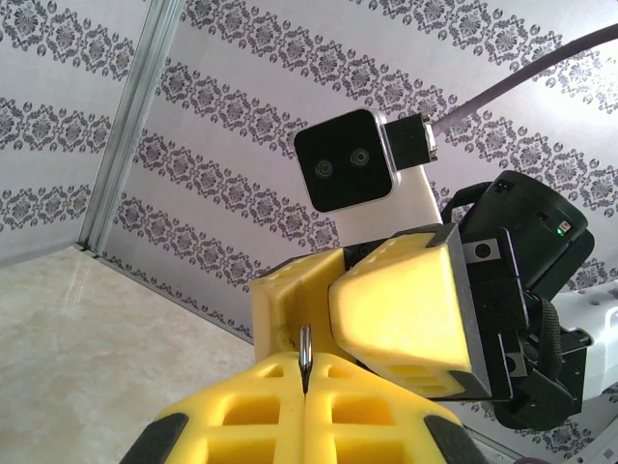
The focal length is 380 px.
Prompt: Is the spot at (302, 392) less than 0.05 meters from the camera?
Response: no

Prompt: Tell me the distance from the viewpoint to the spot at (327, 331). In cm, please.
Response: Approximately 12.7 centimeters.

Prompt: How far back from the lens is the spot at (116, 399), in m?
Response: The depth is 0.432 meters.

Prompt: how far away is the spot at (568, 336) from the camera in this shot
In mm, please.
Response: Around 244 millimeters.

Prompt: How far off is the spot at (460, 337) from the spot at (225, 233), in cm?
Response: I'd say 64.7 centimeters.

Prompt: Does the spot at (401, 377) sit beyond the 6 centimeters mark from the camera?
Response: yes

